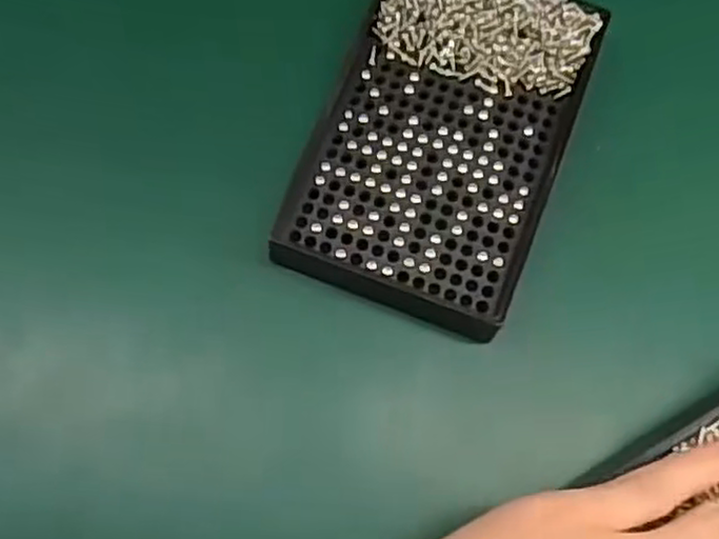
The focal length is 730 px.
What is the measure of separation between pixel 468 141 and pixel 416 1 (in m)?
0.06

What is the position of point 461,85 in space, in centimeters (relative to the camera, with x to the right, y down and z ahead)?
(3.9, -7.1, 28.7)

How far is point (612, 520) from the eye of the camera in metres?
0.21

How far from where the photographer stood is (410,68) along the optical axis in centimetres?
28.9

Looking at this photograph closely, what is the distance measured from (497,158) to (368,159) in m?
0.05

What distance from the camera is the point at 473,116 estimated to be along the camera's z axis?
0.28 m

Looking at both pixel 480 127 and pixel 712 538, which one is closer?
pixel 712 538

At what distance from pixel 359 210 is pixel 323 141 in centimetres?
3.1

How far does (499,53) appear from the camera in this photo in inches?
11.23

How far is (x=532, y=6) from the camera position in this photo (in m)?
0.28

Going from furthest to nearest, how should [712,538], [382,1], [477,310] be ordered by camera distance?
[382,1], [477,310], [712,538]

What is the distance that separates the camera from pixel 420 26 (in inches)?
11.37

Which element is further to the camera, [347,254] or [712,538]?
[347,254]

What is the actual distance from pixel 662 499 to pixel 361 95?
0.17 metres

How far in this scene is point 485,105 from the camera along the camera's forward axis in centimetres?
28.5

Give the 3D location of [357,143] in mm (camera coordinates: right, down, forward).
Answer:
(-1, -48, 278)

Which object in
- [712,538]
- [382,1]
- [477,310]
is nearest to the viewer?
[712,538]

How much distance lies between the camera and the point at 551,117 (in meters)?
0.29

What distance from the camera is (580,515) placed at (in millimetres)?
206

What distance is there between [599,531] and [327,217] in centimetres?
13.7

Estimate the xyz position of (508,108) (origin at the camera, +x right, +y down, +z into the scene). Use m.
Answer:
(0.057, -0.061, 0.285)

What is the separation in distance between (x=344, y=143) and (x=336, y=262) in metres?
0.05

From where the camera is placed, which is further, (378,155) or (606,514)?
(378,155)
